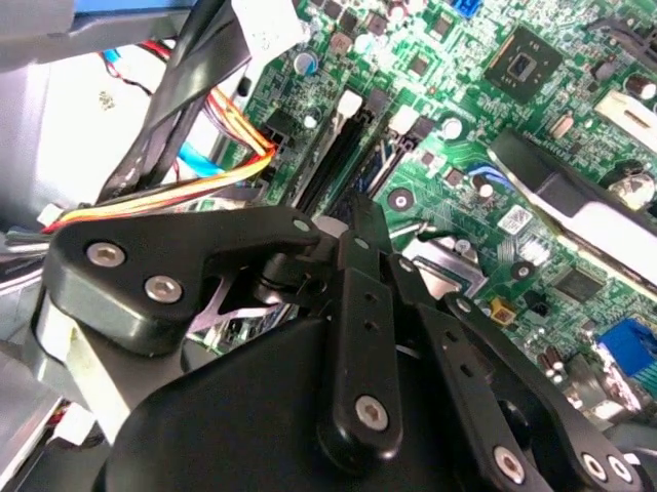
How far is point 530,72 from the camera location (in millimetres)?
156

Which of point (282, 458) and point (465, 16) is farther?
point (465, 16)

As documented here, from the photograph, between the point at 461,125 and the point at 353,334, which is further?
the point at 461,125

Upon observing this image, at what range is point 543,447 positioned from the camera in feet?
0.293

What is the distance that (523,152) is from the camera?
0.125 meters

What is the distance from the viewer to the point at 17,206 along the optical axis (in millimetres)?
222

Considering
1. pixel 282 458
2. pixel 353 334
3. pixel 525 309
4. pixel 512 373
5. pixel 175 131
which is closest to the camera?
pixel 282 458

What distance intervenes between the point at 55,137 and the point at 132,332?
180 millimetres

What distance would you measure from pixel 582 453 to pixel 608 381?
17.7 centimetres

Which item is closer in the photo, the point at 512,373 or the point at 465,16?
the point at 512,373

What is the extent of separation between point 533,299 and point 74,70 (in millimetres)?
250

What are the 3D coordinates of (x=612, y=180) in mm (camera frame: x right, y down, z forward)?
(123, -27, 173)

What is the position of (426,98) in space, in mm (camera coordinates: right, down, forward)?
(40, -58, 164)

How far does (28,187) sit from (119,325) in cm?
19.7

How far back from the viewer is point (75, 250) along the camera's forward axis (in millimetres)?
72

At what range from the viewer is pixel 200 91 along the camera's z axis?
0.103m

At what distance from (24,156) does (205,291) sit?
0.175m

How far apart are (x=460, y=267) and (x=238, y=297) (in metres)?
0.126

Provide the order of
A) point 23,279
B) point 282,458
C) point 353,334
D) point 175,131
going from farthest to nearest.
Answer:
point 23,279, point 175,131, point 353,334, point 282,458

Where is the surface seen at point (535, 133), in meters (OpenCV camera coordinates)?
(0.087, -0.045, 0.168)

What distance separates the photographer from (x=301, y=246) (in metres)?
0.118

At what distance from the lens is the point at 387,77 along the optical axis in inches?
6.32

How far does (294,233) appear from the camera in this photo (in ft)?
0.386
